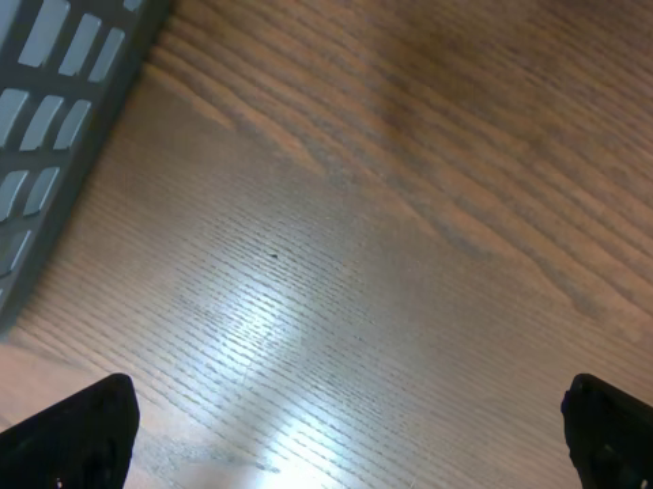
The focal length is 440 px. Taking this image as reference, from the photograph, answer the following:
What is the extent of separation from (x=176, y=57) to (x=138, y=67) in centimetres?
2.2

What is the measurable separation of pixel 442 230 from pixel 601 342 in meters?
0.116

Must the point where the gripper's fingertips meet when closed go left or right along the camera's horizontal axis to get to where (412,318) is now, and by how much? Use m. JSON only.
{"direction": "right", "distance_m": 0.048}

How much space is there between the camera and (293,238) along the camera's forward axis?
26.1 cm

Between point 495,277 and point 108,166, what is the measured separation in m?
0.237

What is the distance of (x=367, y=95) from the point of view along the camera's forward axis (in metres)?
0.245

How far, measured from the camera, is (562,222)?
24.3cm

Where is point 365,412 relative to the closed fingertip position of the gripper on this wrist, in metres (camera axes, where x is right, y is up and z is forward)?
(0.021, -0.071, 0.178)

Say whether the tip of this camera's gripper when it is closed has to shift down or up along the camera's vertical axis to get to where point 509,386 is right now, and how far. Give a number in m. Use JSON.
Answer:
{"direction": "down", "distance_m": 0.052}

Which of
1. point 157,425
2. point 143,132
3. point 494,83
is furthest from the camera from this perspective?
point 157,425

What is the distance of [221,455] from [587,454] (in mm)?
256

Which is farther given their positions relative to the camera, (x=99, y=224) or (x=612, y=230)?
(x=99, y=224)

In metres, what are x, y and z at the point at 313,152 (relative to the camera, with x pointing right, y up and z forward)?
(-0.007, 0.052, 0.253)

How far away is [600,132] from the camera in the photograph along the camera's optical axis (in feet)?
0.768

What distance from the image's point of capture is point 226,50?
0.249 meters

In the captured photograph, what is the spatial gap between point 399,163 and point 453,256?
6.2 cm

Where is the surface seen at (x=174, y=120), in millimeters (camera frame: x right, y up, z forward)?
(-87, 72, 258)

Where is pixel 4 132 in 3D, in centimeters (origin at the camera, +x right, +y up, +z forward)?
(-12.0, 4.2, 16.9)

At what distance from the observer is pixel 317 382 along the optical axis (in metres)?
0.274

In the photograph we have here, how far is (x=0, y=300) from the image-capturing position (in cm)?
24.2

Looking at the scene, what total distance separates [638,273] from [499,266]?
0.259ft

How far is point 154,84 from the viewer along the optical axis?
256mm

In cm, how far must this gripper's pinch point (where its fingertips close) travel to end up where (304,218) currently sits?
17.2

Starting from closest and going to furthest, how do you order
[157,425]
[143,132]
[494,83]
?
1. [494,83]
2. [143,132]
3. [157,425]

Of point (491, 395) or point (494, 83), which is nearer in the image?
point (494, 83)

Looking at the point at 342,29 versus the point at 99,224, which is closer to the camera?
the point at 342,29

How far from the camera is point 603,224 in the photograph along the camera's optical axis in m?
0.241
